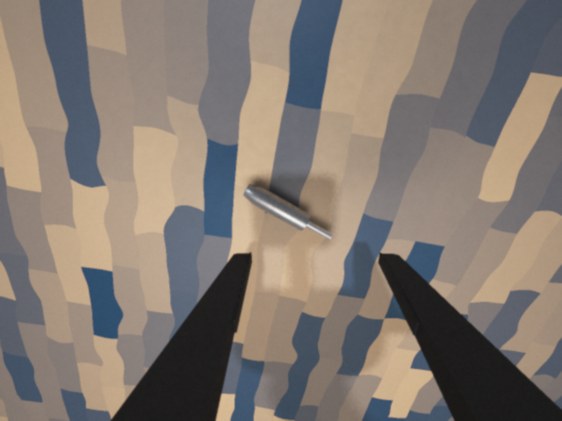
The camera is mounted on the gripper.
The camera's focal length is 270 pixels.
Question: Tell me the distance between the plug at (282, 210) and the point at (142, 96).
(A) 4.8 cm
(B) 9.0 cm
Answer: (B) 9.0 cm

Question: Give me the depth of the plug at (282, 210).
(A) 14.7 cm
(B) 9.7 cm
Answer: (A) 14.7 cm

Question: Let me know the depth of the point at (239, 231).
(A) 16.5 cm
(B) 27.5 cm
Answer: (A) 16.5 cm

